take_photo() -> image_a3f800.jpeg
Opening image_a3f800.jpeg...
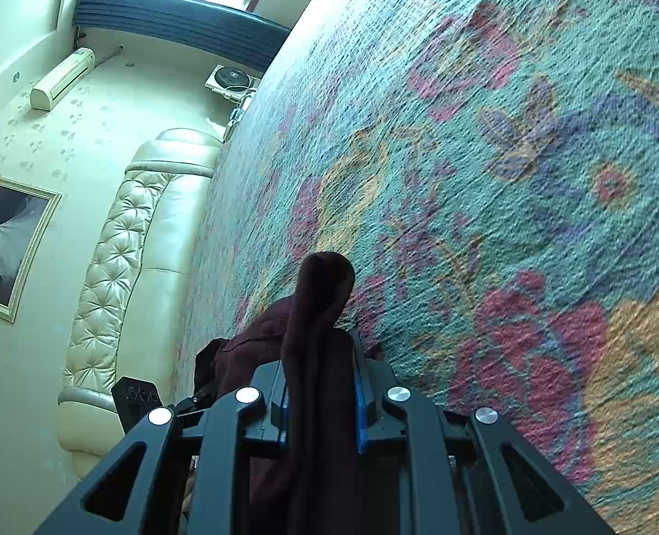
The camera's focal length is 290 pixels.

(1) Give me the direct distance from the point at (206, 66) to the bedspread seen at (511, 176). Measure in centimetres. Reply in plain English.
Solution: A string stretched from the point at (206, 66) to the bedspread seen at (511, 176) would measure 331.3 centimetres.
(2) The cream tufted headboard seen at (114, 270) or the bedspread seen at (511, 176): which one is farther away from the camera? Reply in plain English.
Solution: Between the cream tufted headboard seen at (114, 270) and the bedspread seen at (511, 176), the greater distance from the camera belongs to the cream tufted headboard.
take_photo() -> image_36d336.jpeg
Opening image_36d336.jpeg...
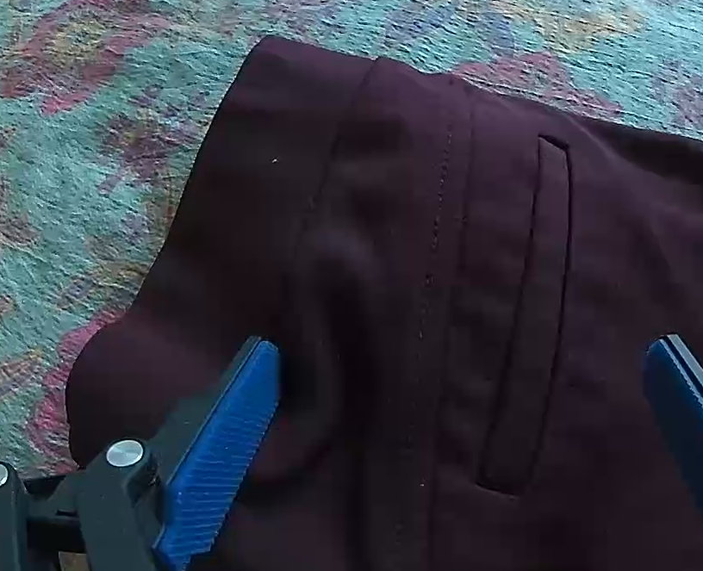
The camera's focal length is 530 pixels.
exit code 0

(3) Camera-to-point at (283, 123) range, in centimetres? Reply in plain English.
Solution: In this image, the depth of the point at (283, 123) is roughly 15.3 centimetres.
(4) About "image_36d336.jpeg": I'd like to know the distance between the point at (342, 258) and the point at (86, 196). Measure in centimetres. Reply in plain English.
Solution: Between the point at (342, 258) and the point at (86, 196), the distance is 9.4 centimetres.
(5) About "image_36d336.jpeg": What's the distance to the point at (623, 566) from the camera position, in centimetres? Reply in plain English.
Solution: The camera is separated from the point at (623, 566) by 11.2 centimetres.
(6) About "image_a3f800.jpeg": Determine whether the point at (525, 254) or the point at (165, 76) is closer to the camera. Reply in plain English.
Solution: The nearer to the camera, of the point at (525, 254) and the point at (165, 76), is the point at (525, 254).
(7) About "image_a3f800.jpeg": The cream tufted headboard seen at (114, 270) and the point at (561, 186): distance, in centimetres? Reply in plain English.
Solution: Going straight from the cream tufted headboard seen at (114, 270) to the point at (561, 186) covers 158.7 centimetres.
